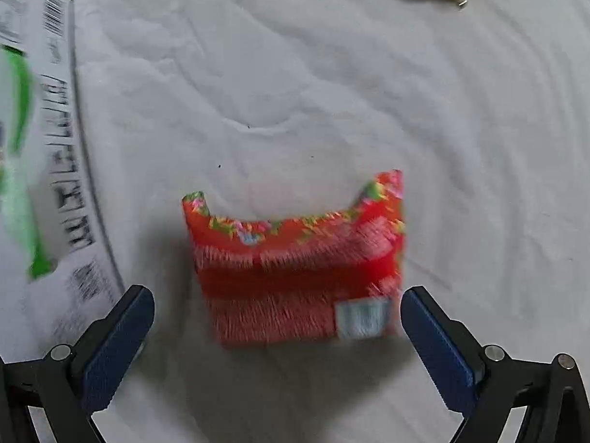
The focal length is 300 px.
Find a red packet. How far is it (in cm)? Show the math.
Position in the image: (298, 266)
Opposite edges: (196, 274), (403, 251)
Apparent span = √((403 - 196)² + (274 - 251)²) = 208 px
True span ≈ 9.1 cm
Distance = focal length · true span / apparent span = 300 · 9.1 / 208 = 13.1 cm
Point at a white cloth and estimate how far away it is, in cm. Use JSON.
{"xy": [279, 68], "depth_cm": 13.7}
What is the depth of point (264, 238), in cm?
12.7
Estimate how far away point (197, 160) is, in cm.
14.8
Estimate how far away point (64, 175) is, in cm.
11.9
